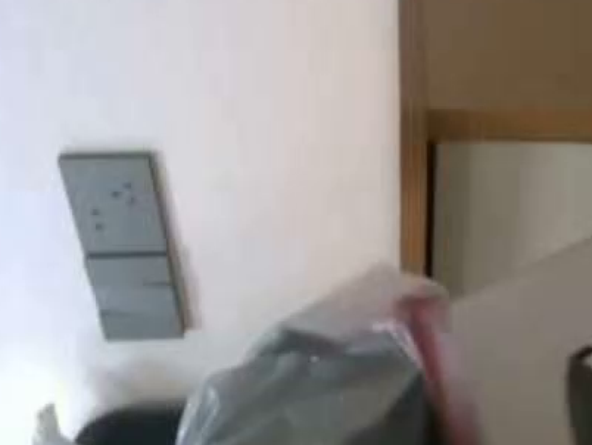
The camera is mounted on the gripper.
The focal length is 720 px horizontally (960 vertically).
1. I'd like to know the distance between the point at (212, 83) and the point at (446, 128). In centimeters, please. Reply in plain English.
Somewhere around 41.9 cm.
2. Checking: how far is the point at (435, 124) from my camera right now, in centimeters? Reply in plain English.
Estimated at 32.9 cm.
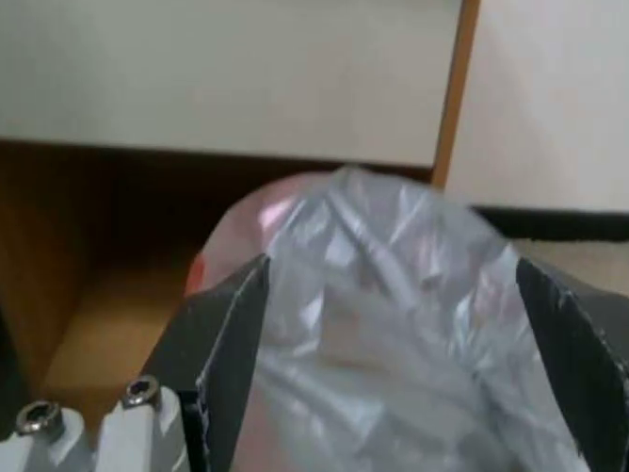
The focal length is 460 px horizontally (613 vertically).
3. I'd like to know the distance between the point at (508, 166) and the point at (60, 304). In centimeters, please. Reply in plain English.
Somewhere around 67.1 cm.
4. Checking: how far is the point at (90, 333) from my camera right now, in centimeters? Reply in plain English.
Estimated at 52.8 cm.
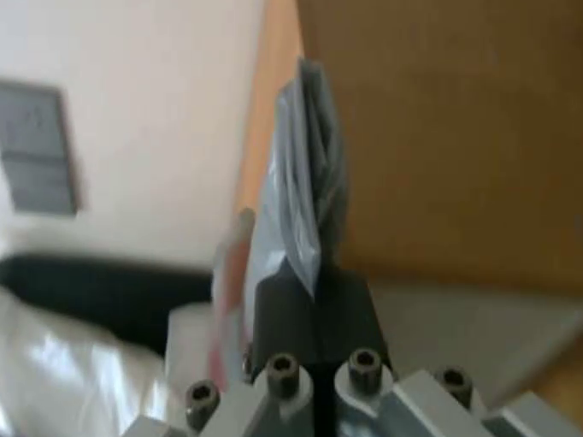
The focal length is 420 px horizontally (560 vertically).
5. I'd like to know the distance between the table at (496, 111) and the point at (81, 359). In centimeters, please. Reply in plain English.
Somewhere around 61.0 cm.
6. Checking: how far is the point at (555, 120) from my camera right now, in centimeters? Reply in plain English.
Estimated at 30.7 cm.
